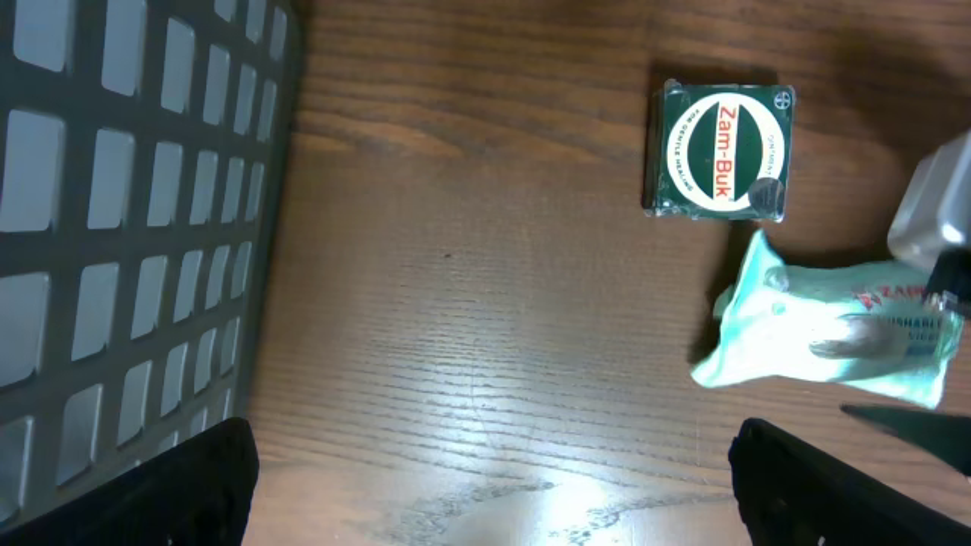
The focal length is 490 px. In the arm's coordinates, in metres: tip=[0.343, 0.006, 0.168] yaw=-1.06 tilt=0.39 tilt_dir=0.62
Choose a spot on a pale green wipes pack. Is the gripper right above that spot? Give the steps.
Pale green wipes pack: pixel (821, 325)
Spot straight below the gripper: (502, 312)
Offset right in the image ≈ 0.150 m
Offset up in the image ≈ 0.001 m
Image right, in the arm's axes = (cos(yaw), sin(yaw)) = (cos(-1.06), sin(-1.06)) = (0.489, -0.872)
Image up, in the arm's axes = (-sin(yaw), cos(yaw)) = (0.872, 0.489)
Move = offset right * image right + offset up * image up = 0.150 * (0.489, -0.872) + 0.001 * (0.872, 0.489) = (0.074, -0.130) m
Goal = tip + move = (0.343, 0.006) + (0.074, -0.130) = (0.417, -0.124) m
Distance to move = sqrt(0.074^2 + (-0.130)^2) = 0.150 m
Lined up (within 0.02 m)? 0.150 >= 0.02, so no
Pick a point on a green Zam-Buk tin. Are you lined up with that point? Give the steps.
Green Zam-Buk tin: pixel (719, 138)
Spot straight below the gripper: (502, 312)
Offset right in the image ≈ 0.104 m
Offset up in the image ≈ 0.089 m
Image right, in the arm's axes = (cos(yaw), sin(yaw)) = (cos(-1.06), sin(-1.06)) = (0.489, -0.872)
Image up, in the arm's axes = (-sin(yaw), cos(yaw)) = (0.872, 0.489)
Move = offset right * image right + offset up * image up = 0.104 * (0.489, -0.872) + 0.089 * (0.872, 0.489) = (0.128, -0.047) m
Goal = tip + move = (0.343, 0.006) + (0.128, -0.047) = (0.471, -0.041) m
Distance to move = sqrt(0.128^2 + (-0.047)^2) = 0.136 m
Lined up (within 0.02 m)? 0.136 >= 0.02, so no
